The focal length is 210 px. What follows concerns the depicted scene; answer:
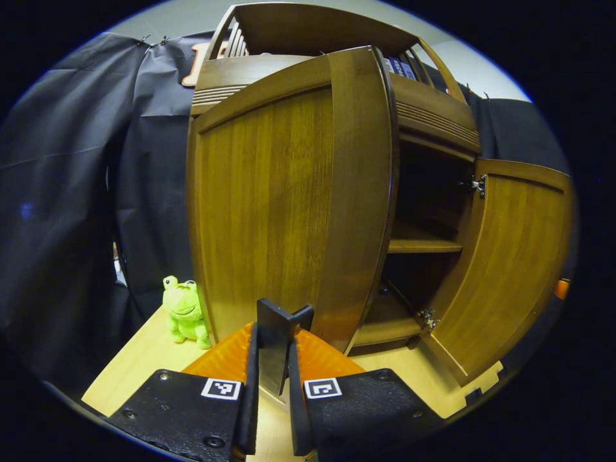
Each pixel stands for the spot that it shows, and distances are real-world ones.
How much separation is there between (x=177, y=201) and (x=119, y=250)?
0.951 feet

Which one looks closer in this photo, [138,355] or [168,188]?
[138,355]

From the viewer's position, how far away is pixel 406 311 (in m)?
0.521

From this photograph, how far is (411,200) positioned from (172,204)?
745 millimetres

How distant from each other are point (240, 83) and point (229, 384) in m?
0.353

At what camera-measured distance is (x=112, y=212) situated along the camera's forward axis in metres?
0.421

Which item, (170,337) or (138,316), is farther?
(138,316)

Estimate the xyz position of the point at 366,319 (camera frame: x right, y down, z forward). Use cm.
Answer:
(16.9, 26.8, 49.8)

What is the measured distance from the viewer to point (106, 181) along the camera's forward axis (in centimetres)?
36.4

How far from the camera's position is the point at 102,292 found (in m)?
0.379

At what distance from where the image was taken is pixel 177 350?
364mm

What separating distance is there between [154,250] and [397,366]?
855mm

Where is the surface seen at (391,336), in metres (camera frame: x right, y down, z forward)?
(0.222, 0.294, 0.424)

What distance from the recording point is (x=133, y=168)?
1.445ft

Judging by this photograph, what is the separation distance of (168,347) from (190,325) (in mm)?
107

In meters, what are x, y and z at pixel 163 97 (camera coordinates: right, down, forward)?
(-0.473, -0.549, 0.436)

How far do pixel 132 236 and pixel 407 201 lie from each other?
88.0 cm

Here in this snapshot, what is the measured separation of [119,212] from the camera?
0.436m

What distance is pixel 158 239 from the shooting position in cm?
56.4

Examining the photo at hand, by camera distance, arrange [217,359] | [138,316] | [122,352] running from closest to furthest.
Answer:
[217,359], [122,352], [138,316]

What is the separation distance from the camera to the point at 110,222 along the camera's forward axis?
41.4 centimetres

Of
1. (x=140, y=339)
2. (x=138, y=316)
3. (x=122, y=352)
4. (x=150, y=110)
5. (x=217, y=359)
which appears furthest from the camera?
(x=138, y=316)

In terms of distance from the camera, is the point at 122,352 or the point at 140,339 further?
the point at 140,339
